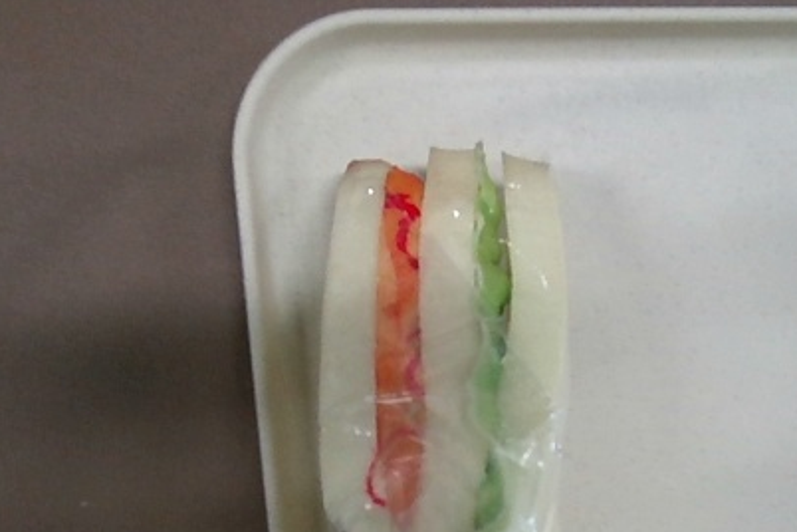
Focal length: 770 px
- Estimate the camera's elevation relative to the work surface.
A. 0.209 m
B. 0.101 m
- A. 0.209 m
